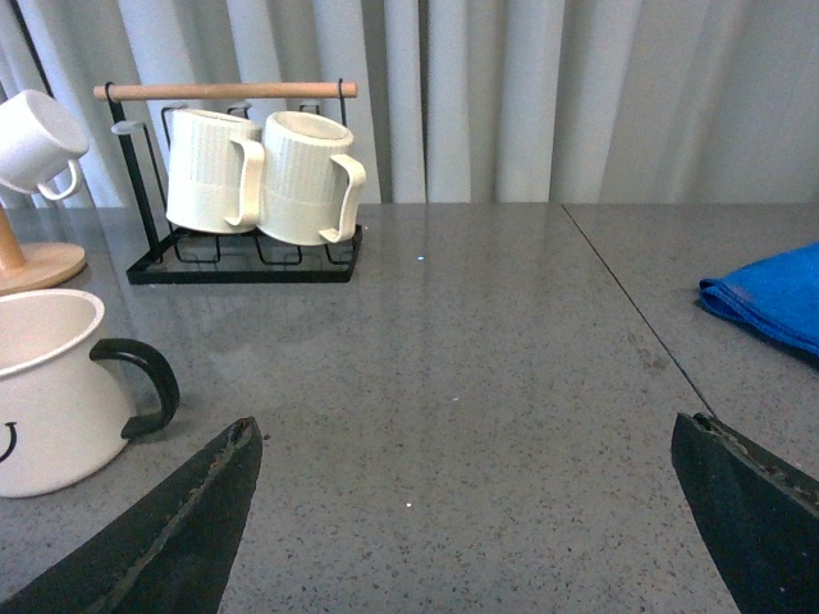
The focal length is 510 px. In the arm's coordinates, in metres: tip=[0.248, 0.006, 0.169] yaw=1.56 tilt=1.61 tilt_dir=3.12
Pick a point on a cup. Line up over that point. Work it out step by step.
Cup: pixel (51, 403)
Spot straight below the gripper: below the picture
Offset right in the picture ≈ -0.193 m
Offset up in the picture ≈ 0.129 m
Picture right, in the arm's axes = (cos(yaw), sin(yaw)) = (cos(1.56), sin(1.56)) = (0.011, 1.000)
Picture up, in the arm's axes = (-sin(yaw), cos(yaw)) = (-1.000, 0.011)
Move = offset right × picture right + offset up × picture up = -0.193 × (0.011, 1.000) + 0.129 × (-1.000, 0.011) = (-0.131, -0.192) m
Target = tip + move = (0.248, 0.006) + (-0.131, -0.192) = (0.117, -0.186) m
Length of the move = √((-0.131)² + (-0.192)²) = 0.232 m
Lined up before the move (within 0.02 m)? 0.232 ≥ 0.02, so no
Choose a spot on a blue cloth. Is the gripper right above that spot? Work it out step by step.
Blue cloth: pixel (768, 301)
Spot straight below the gripper: below the picture
Offset right in the picture ≈ 0.292 m
Offset up in the picture ≈ 0.304 m
Picture right, in the arm's axes = (cos(yaw), sin(yaw)) = (cos(1.56), sin(1.56)) = (0.011, 1.000)
Picture up, in the arm's axes = (-sin(yaw), cos(yaw)) = (-1.000, 0.011)
Move = offset right × picture right + offset up × picture up = 0.292 × (0.011, 1.000) + 0.304 × (-1.000, 0.011) = (-0.301, 0.295) m
Target = tip + move = (0.248, 0.006) + (-0.301, 0.295) = (-0.053, 0.301) m
Length of the move = √((-0.301)² + 0.295²) = 0.421 m
Lined up (within 0.02 m)? 0.421 ≥ 0.02, so no
